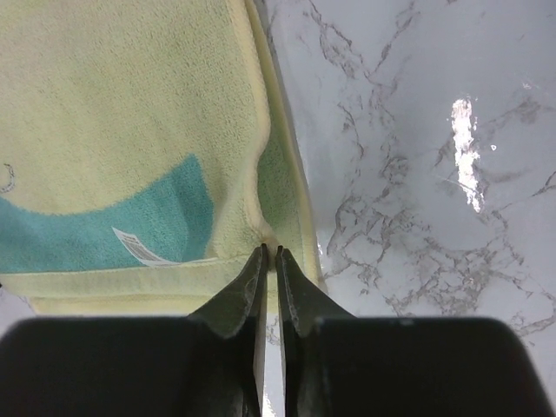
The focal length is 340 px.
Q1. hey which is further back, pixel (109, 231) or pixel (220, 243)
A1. pixel (109, 231)

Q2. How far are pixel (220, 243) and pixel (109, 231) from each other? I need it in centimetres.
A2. approximately 7.8 centimetres

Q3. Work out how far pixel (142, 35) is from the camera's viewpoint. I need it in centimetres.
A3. approximately 15.1 centimetres

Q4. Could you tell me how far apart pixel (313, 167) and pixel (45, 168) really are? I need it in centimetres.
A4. approximately 16.4 centimetres

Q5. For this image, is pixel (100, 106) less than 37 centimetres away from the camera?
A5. yes

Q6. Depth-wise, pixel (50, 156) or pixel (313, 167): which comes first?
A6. pixel (313, 167)

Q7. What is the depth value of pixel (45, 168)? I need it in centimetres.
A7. approximately 20.3 centimetres

